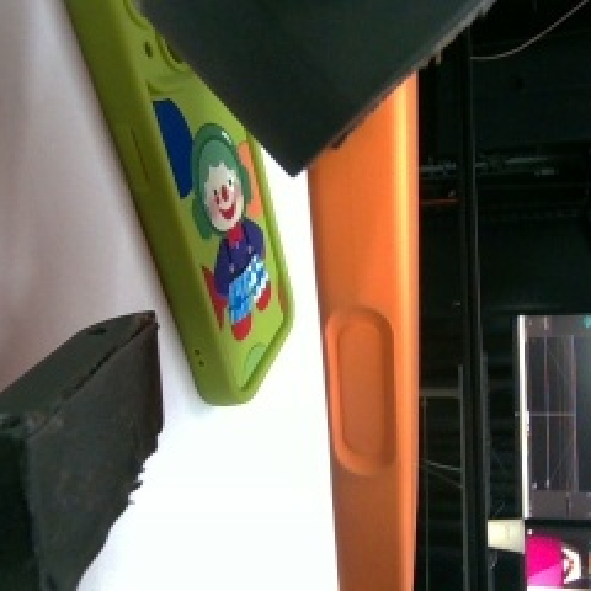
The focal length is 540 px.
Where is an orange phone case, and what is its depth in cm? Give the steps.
Position in the image: (375, 370)
Opposite edges: (323, 333), (417, 333)
Apparent size = 417 − 323 = 94 px
Real size ≈ 1.2 cm
Depth = focal length × real size ÷ apparent size = 540 × 1.2 ÷ 94 = 6.9 cm
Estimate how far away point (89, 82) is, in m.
0.144
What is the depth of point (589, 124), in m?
1.385
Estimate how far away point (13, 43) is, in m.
0.121
